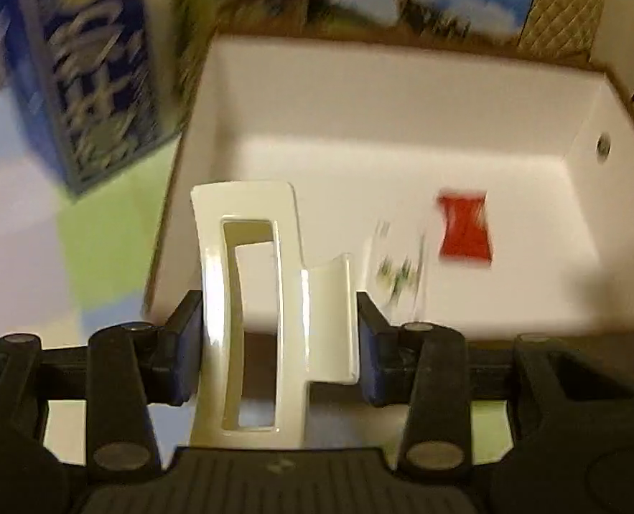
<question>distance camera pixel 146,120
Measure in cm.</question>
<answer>41.0 cm.</answer>
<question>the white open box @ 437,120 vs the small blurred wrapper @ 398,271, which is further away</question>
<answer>The white open box.</answer>
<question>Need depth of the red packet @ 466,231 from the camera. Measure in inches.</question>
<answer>16.1 in.</answer>
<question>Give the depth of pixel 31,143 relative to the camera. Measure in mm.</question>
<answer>398 mm.</answer>
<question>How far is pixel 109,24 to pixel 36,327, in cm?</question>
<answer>21.8 cm.</answer>
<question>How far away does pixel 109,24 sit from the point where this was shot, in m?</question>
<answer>0.316 m.</answer>
